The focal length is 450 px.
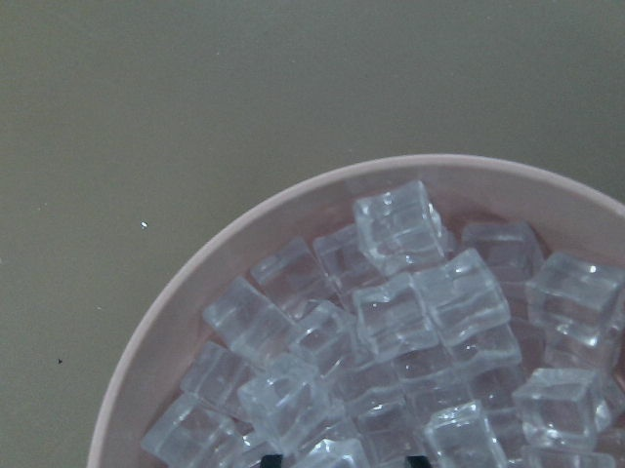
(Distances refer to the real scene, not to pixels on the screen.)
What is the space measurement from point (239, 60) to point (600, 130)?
0.637 ft

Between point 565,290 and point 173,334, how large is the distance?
0.131 meters

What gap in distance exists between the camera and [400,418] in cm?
17.1

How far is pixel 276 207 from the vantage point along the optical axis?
5.42 inches

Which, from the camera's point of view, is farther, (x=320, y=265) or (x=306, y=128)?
(x=306, y=128)

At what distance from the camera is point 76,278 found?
0.784 ft

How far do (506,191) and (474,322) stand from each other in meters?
0.045

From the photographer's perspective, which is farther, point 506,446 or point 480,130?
point 480,130

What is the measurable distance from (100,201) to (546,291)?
21.7 cm

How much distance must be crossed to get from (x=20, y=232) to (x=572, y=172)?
0.958 feet

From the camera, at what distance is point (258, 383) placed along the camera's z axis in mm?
156

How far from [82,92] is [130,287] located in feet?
0.375

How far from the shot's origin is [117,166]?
0.247m

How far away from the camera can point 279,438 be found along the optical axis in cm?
15.4

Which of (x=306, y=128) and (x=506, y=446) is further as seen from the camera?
(x=306, y=128)

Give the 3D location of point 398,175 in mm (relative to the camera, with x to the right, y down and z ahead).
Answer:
(27, -19, 140)

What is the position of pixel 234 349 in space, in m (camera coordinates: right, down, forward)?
(-0.027, 0.039, 0.158)

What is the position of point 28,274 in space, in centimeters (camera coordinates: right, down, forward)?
(-15.1, 2.0, 24.1)

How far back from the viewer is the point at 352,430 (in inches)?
6.55

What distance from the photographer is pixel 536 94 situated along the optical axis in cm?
23.8

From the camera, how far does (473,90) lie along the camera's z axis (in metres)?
0.241
